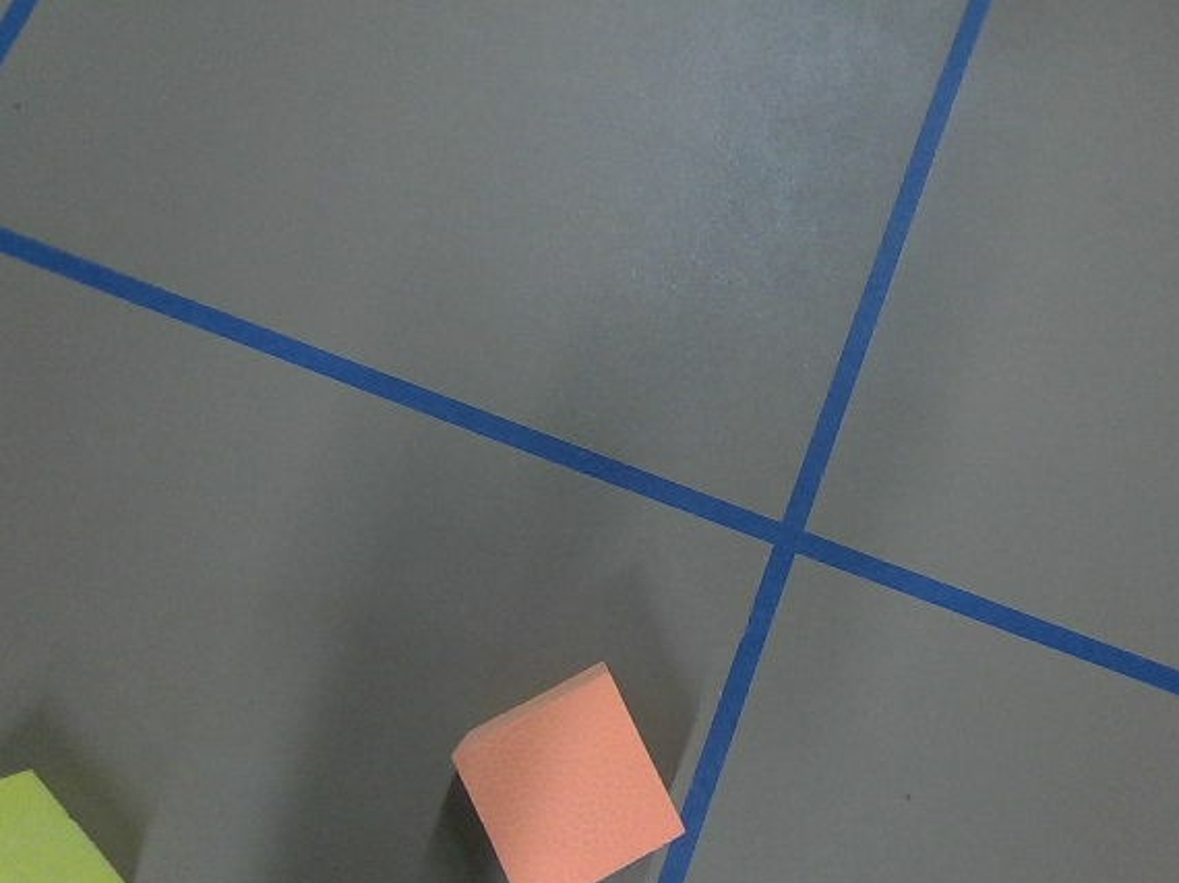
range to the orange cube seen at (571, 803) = 12.8 in
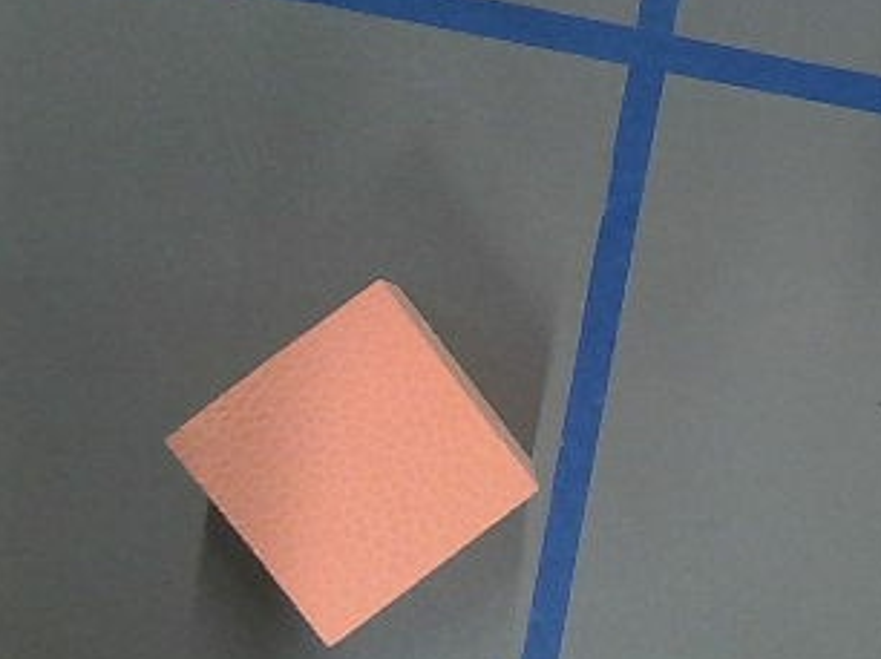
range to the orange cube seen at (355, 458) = 11.8 in
